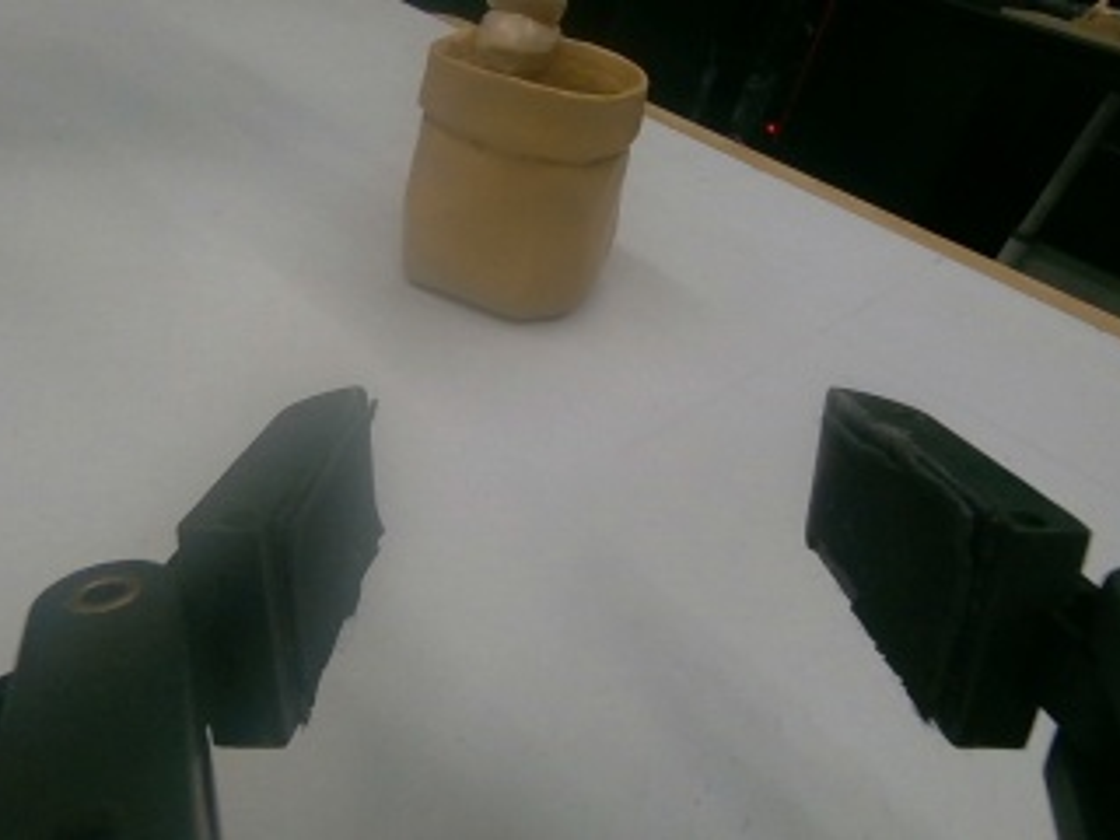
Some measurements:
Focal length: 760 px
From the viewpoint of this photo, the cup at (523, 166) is 22cm away.
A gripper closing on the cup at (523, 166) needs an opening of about 7cm.
